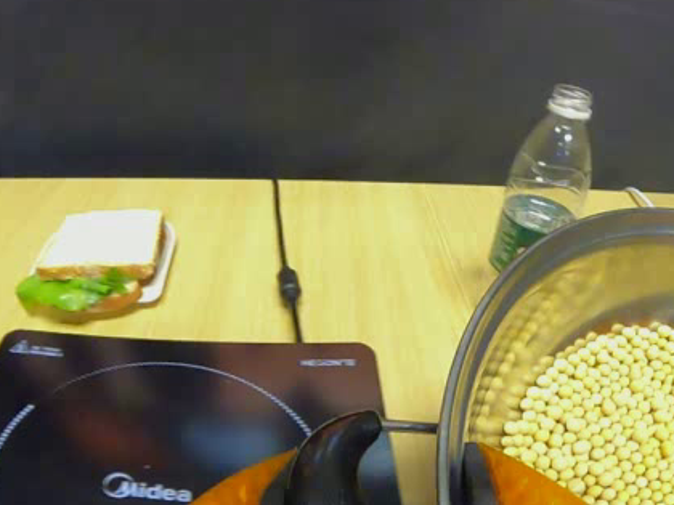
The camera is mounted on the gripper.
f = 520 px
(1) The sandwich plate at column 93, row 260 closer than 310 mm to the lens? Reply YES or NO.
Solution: NO
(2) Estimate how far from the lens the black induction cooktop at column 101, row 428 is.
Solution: Around 267 mm.
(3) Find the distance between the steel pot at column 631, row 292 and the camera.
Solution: 205 mm from the camera.
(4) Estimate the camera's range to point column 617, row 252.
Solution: Roughly 194 mm.
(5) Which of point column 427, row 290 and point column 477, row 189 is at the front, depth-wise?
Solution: Point column 427, row 290, by the look of it.
